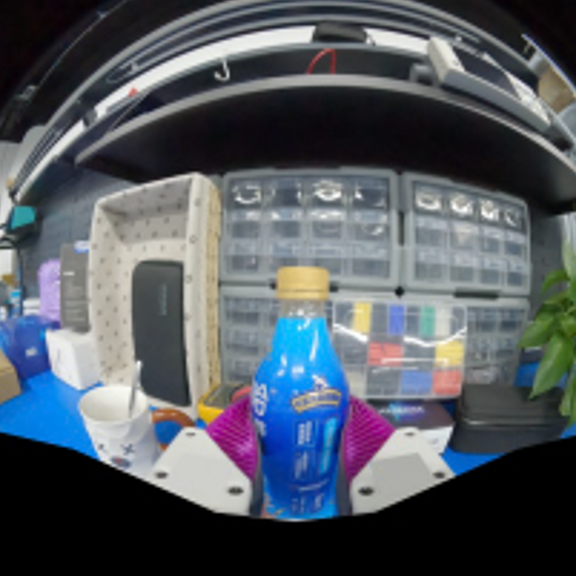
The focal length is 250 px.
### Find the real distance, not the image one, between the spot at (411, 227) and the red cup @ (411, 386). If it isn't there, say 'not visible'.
not visible

### What distance separates the spot at (127, 247) from the camera?
About 409 mm

